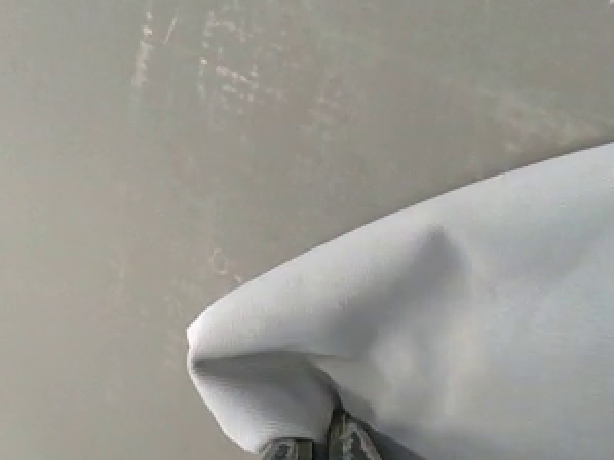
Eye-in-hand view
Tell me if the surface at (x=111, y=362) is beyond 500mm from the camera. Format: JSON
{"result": false}

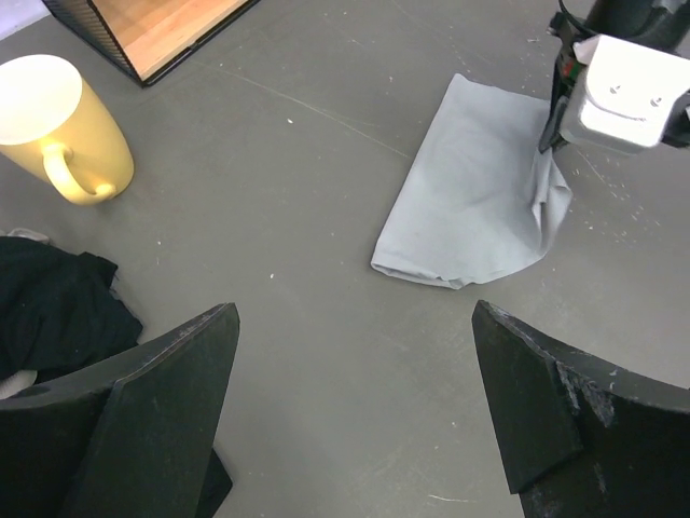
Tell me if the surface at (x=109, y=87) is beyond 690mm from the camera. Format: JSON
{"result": false}

